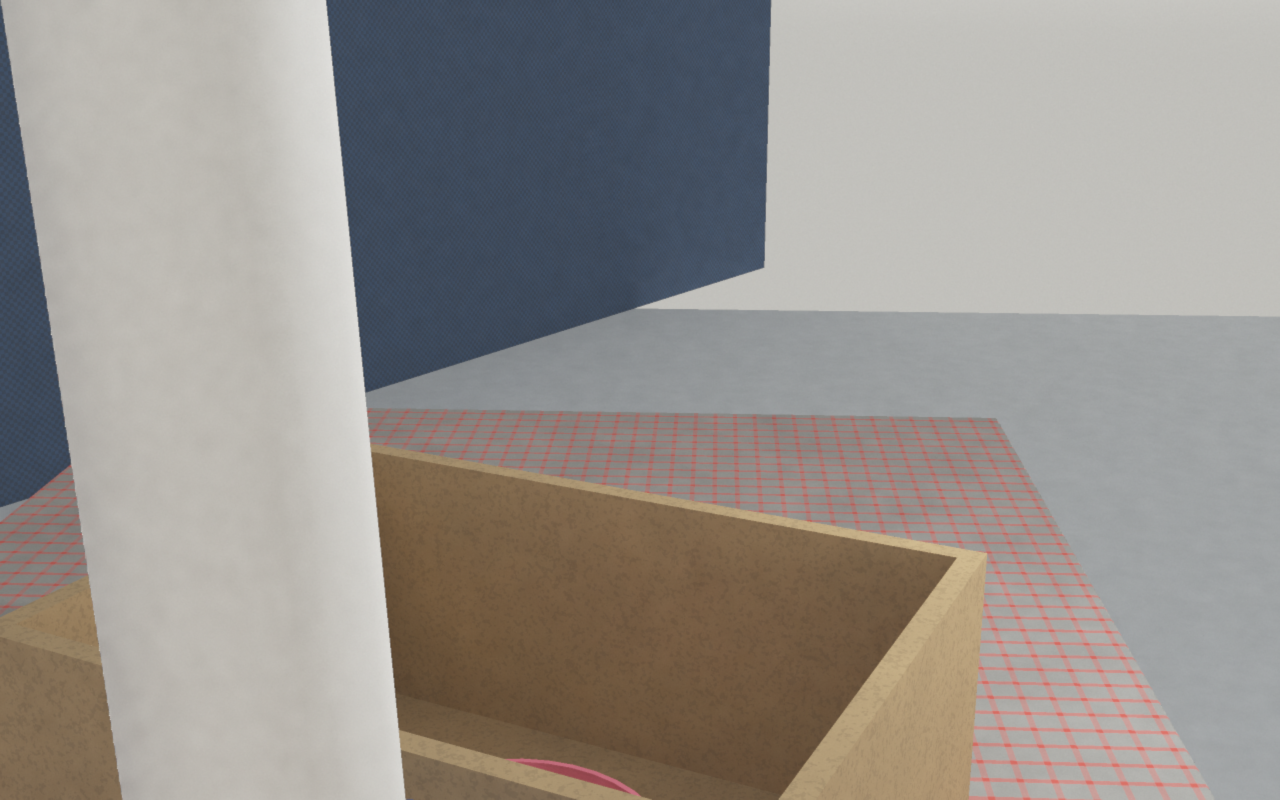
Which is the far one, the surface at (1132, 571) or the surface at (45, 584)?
The surface at (1132, 571), it's more distant.

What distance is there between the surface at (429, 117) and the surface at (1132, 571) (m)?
Straight line: 2.33 m.

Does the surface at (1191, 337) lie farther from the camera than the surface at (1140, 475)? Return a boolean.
True

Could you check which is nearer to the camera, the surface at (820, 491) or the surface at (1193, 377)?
Closer: the surface at (820, 491)

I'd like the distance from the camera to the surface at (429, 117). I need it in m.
Estimated at 4.27 m.

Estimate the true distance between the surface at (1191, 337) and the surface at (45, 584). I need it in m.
Straight line: 4.36 m.

